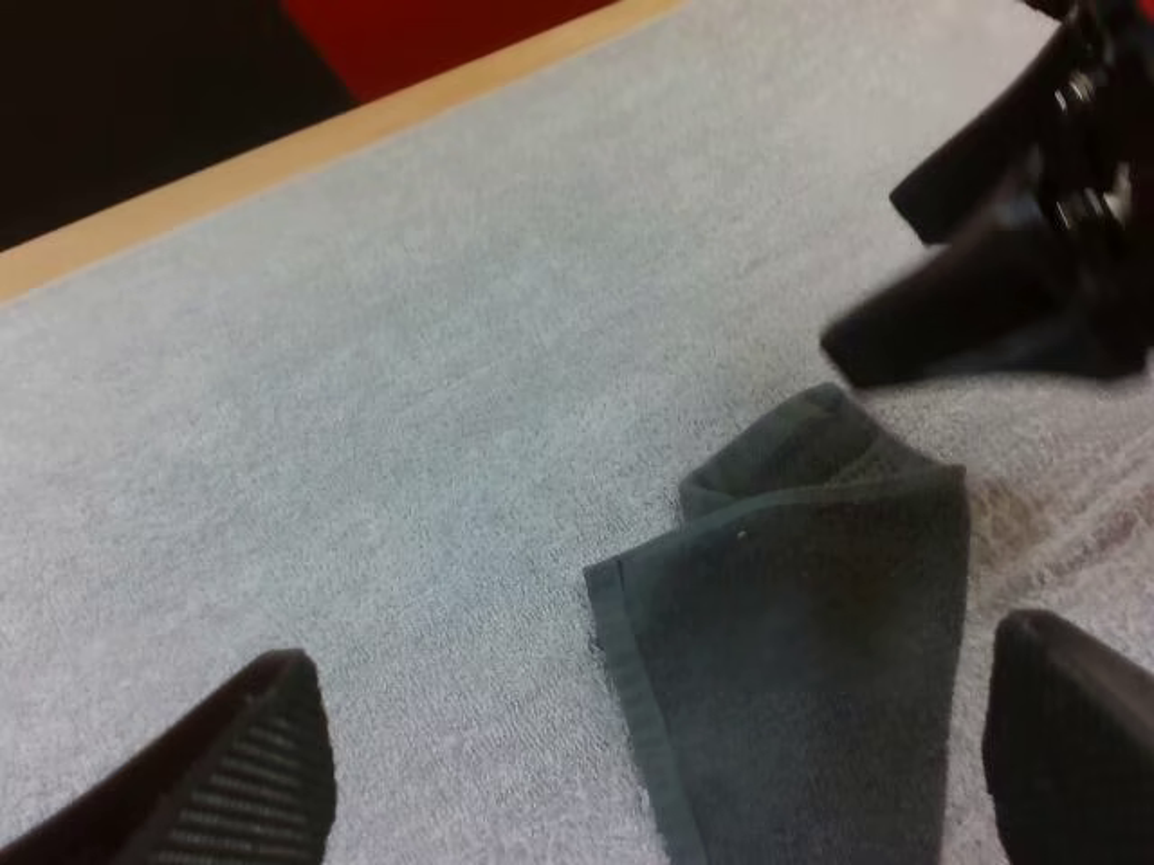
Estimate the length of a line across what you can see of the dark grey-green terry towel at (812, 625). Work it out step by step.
True size ≈ 14.4 cm
Edge pixels: (595, 625), (961, 625)
Size in the image = 961 − 595 = 366 px
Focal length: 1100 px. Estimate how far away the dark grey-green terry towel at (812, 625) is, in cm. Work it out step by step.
Depth = focal length × true size / size in the image = 1100 × 14.4 / 366 = 43.3 cm
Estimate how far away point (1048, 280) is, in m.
0.232
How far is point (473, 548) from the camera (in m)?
0.464
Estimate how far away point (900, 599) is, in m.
0.441
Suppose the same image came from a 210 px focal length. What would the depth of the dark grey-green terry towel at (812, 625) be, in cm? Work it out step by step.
Depth = focal length × true size / size in the image = 210 × 14.4 / 366 = 8.3 cm
